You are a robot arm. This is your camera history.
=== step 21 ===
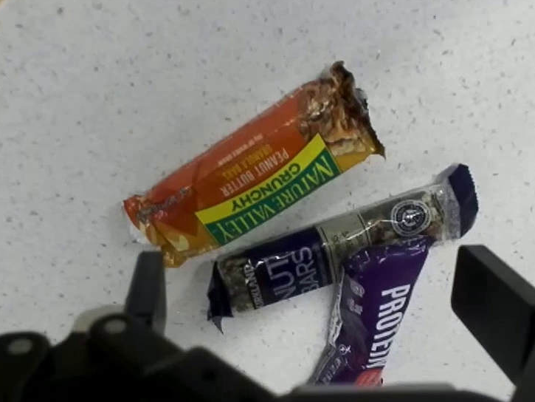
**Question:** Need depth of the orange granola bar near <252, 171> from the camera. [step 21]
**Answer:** 242 mm.

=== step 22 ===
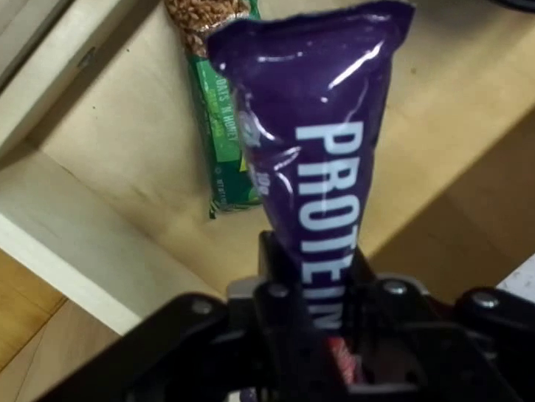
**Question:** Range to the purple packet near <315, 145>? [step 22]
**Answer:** 125 mm.

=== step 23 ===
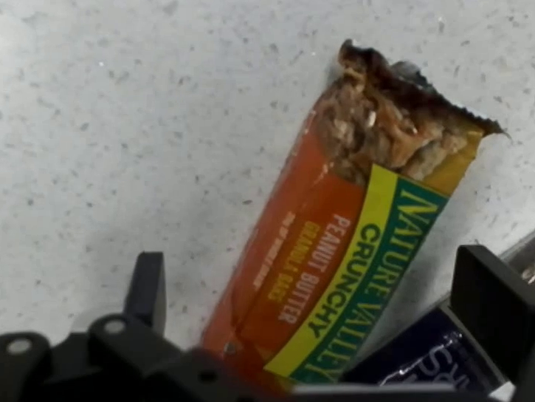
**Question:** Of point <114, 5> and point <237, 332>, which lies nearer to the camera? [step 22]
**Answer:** Point <237, 332>.

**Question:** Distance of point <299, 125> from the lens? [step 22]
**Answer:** 123 mm.

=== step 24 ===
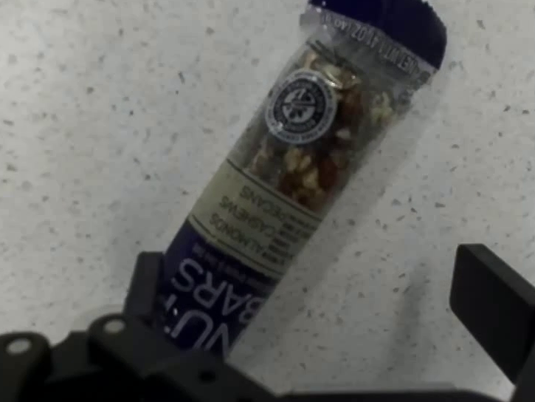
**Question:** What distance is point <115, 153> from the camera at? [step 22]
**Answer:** 297 mm.

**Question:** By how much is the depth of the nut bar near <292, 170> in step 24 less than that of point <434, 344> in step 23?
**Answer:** 34 mm.

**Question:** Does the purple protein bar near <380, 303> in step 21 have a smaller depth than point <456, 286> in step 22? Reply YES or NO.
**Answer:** YES.

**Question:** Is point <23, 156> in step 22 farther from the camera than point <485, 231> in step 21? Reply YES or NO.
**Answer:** NO.

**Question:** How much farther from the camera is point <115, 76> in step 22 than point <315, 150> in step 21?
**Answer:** 39 mm.

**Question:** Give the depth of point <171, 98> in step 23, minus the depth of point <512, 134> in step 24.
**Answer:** -38 mm.

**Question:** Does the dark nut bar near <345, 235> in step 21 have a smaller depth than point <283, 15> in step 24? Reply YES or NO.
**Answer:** NO.

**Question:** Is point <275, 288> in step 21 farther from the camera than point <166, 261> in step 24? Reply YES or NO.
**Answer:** YES.

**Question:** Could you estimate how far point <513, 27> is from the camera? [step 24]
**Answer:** 177 mm.

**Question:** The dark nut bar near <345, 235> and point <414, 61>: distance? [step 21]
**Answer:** 91 mm.

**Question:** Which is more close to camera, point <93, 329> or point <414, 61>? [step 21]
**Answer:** Point <93, 329>.

